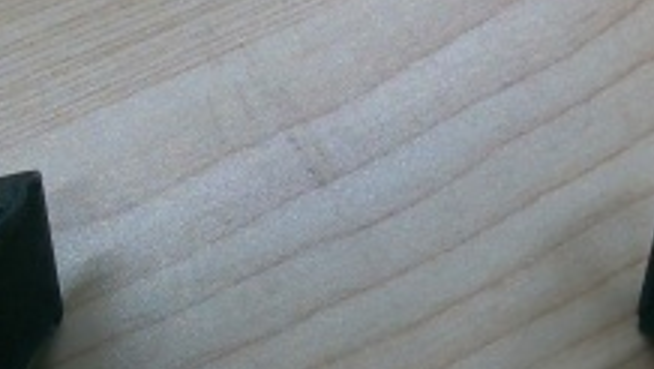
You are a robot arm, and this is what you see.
Judging from the image, how far is the spot at pixel <619, 190> from the spot at pixel <373, 136> in millimeters? Return JSON. Answer: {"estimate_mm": 41}
How far away from the viewer does the spot at pixel <619, 190> sit in millimeters? Return JSON. Answer: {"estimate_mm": 108}
Tell me how far into the scene the spot at pixel <373, 136> sits, measured from the camera. Answer in millimeters. Return JSON. Answer: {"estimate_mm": 111}
Is the spot at pixel <448, 256> nearer to the point the photo was taken from than the spot at pixel <34, 193>? Return JSON. Answer: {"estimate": false}
Quick sanity check: the spot at pixel <460, 232> more than 60 mm out from the camera? Return JSON. Answer: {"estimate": true}
